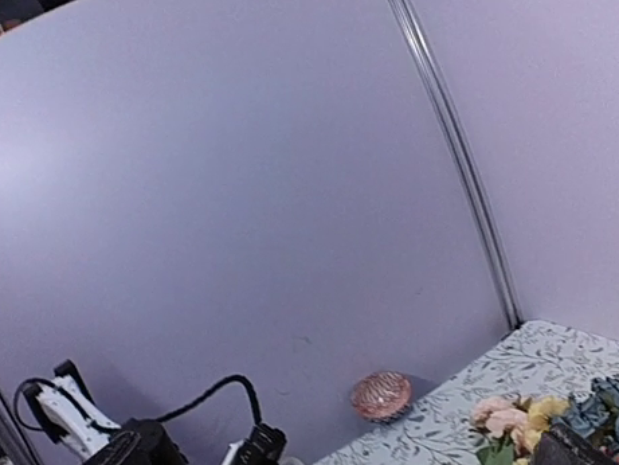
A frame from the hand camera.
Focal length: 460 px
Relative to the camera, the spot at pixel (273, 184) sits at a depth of 79.4 centimetres.
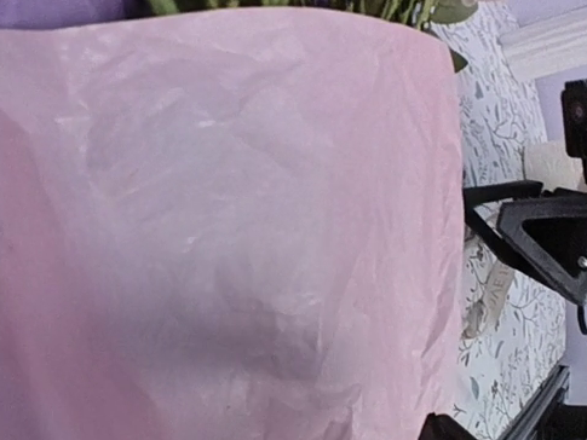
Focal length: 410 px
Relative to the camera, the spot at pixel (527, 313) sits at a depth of 43.1 centimetres.
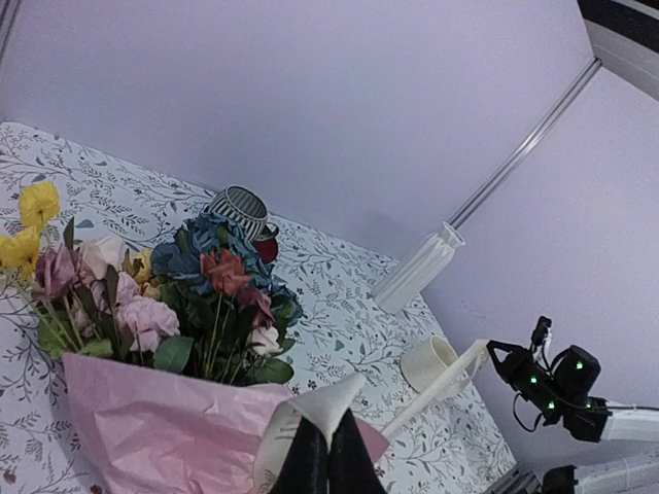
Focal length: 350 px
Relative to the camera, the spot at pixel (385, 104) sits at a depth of 70.0 centimetres.
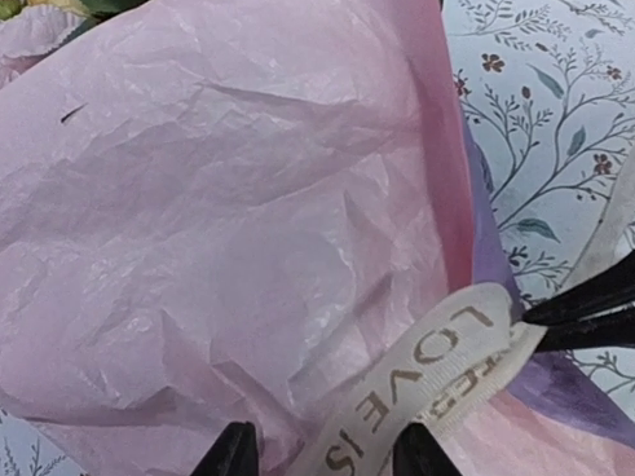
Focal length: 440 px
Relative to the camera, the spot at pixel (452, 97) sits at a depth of 13.5 centimetres.
